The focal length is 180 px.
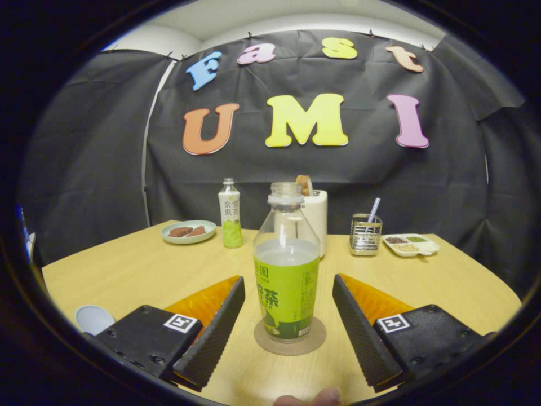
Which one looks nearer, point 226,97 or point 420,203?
point 420,203

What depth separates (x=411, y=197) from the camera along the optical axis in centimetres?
54.4

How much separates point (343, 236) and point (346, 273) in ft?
0.915

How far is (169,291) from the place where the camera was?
0.907 ft

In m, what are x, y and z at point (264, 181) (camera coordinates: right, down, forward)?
(-0.027, -0.099, 0.737)

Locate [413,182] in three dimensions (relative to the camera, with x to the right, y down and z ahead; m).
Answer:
(0.543, -0.096, 0.534)

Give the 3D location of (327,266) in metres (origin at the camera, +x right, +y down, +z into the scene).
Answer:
(0.133, 0.173, 0.391)

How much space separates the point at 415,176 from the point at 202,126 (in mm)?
998

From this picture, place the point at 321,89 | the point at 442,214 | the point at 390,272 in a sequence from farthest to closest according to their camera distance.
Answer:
1. the point at 321,89
2. the point at 442,214
3. the point at 390,272

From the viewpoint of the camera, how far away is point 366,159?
595 mm

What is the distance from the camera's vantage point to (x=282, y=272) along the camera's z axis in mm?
147

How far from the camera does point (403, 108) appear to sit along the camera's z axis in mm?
487

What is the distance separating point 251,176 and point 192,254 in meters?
0.429

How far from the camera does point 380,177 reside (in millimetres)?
586

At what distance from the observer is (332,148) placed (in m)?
0.639

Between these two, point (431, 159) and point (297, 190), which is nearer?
point (297, 190)

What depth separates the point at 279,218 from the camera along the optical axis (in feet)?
0.536

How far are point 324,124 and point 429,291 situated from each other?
0.713m

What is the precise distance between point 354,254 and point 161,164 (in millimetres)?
1034

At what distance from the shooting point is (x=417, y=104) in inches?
17.65

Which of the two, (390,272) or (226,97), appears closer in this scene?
(390,272)

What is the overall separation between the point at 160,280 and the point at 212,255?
0.601 ft

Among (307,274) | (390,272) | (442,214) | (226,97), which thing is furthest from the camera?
(226,97)
